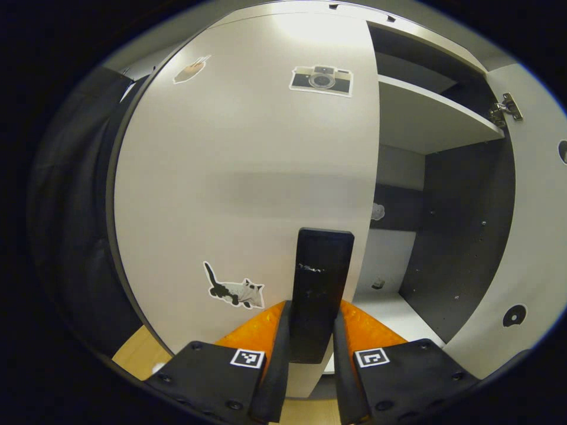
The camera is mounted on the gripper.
Q1. Note to self: check how much farther the white bottom board at (x=381, y=307) is from the camera than pixel (x=453, y=236).
A. 38.6 centimetres
B. 11.8 centimetres
C. 21.4 centimetres
D. 6.5 centimetres
A1. B

Q2. What's the camera depth reading for the shelf at (x=427, y=118)?
A. 99.8 centimetres
B. 57.4 centimetres
C. 33.0 centimetres
D. 19.0 centimetres
A2. D

Q3. How far into the scene is pixel (x=345, y=327), counting from the camera?
A. 13.5 centimetres
B. 8.8 centimetres
A3. B

